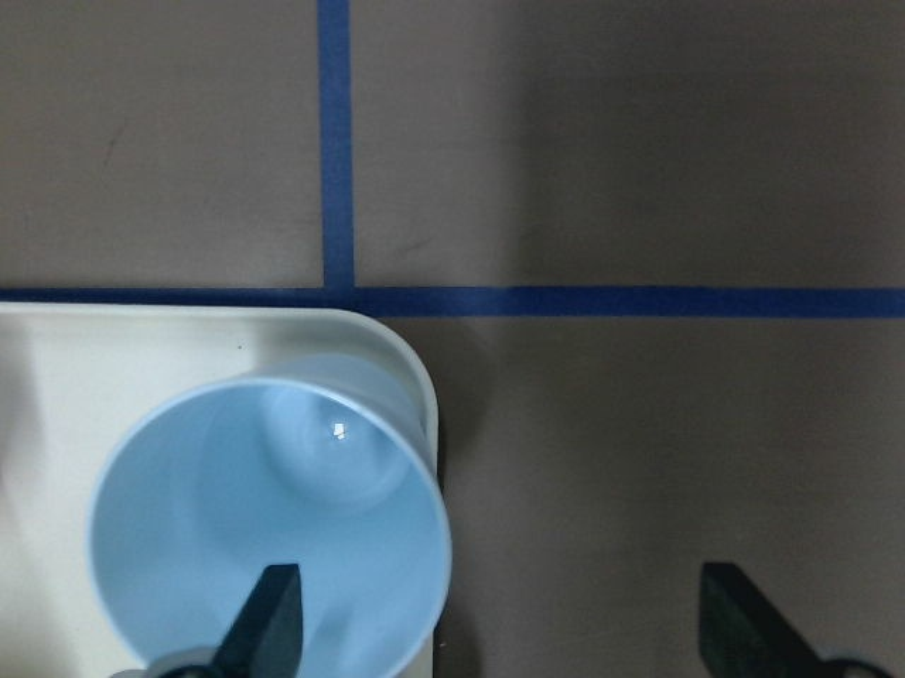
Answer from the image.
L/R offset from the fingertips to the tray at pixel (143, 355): left by 5 in
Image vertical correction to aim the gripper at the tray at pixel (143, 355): up
